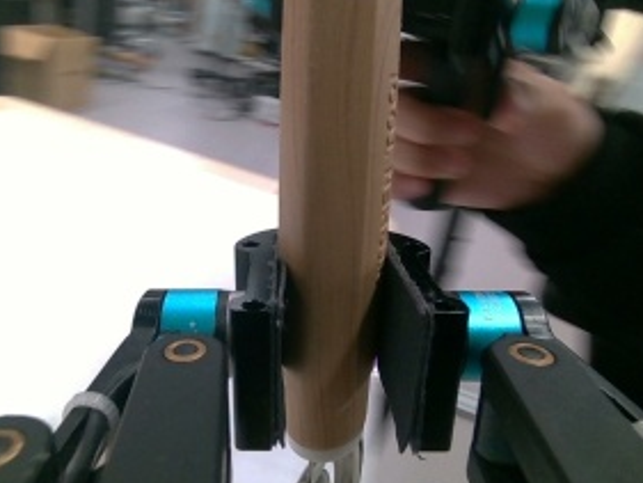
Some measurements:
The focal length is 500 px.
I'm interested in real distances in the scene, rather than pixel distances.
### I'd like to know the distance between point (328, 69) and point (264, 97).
335.1 cm

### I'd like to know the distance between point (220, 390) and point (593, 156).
28.9 cm

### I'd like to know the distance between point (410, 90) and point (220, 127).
284.3 cm

